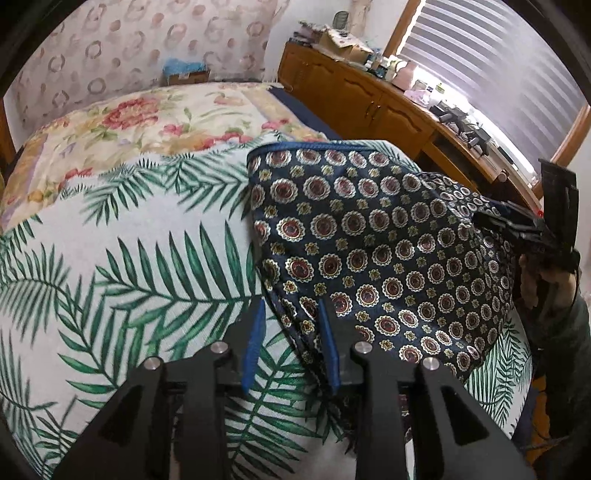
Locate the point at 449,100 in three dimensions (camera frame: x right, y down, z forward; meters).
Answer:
(1.010, -0.934, 0.975)

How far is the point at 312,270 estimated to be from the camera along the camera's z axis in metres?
0.14

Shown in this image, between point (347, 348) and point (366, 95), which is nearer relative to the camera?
point (347, 348)

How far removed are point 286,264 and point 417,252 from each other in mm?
97

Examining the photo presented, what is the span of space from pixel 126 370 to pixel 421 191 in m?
0.23

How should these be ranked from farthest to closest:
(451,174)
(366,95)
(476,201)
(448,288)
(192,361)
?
(366,95)
(451,174)
(476,201)
(448,288)
(192,361)

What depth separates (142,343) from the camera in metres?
0.10

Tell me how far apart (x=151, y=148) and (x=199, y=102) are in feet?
1.37

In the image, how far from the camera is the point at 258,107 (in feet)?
2.83

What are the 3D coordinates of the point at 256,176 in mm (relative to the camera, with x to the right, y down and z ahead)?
(-24, -46, 145)

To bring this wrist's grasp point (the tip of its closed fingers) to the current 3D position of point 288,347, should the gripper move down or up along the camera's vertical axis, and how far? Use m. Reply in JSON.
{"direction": "down", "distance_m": 0.024}

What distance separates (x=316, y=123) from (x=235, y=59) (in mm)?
1186

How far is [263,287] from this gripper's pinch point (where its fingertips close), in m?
0.02

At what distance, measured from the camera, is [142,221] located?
0.14 m

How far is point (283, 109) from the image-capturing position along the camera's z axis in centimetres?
91.5

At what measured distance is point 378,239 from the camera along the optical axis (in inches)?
5.93

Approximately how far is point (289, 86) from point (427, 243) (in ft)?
6.66

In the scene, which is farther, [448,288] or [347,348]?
[448,288]

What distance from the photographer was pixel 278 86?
1.67 metres

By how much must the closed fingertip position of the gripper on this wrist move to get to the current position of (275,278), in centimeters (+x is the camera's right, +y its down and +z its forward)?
(-1.0, -1.5, 0.1)

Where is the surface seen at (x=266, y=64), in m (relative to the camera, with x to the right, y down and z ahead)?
(-0.232, -1.588, 1.507)

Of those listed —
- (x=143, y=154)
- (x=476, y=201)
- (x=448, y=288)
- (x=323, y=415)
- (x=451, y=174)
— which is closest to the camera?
(x=323, y=415)

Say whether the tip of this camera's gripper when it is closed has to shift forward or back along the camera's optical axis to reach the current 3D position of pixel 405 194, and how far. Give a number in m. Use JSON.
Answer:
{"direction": "forward", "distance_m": 0.024}

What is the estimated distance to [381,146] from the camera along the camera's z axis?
0.30 metres

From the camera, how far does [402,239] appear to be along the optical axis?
0.15 meters

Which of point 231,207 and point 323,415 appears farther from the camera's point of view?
point 231,207

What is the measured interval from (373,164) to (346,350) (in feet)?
0.44
